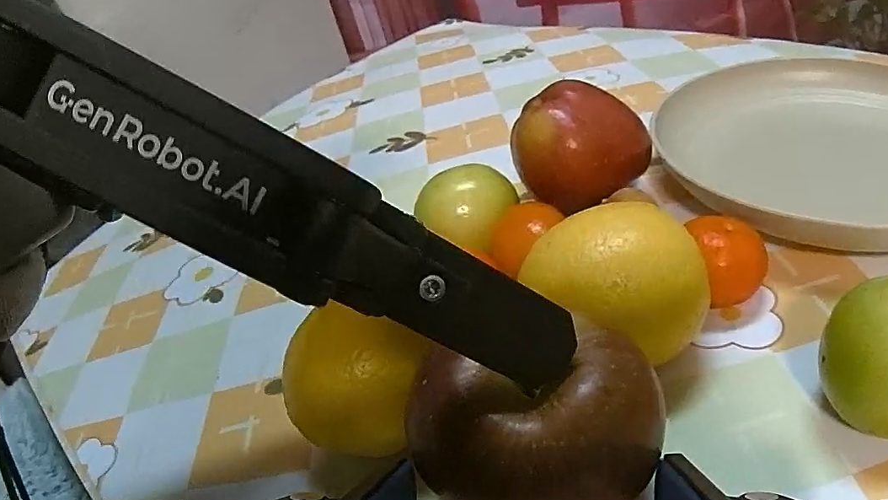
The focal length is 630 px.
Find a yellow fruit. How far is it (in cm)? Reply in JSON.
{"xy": [620, 265], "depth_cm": 18.3}
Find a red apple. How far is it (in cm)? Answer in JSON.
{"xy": [578, 142], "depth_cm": 25.5}
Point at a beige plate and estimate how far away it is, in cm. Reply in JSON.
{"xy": [840, 154], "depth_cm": 28.7}
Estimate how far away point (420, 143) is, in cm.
40.7
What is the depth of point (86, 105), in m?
0.061
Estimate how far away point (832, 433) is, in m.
0.175
